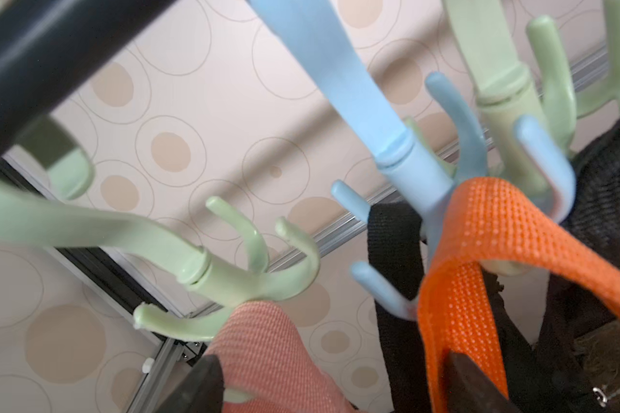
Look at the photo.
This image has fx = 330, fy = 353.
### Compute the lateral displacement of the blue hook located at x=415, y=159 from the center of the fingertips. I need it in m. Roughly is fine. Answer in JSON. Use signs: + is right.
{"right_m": 0.02}

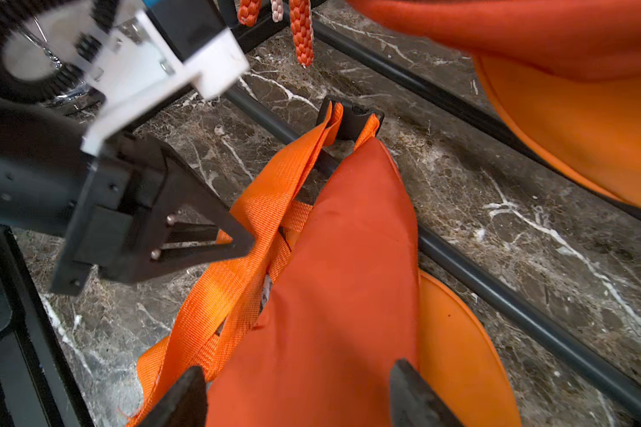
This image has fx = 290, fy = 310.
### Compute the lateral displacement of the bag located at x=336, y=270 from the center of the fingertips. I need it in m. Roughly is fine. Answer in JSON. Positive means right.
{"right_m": 0.03}

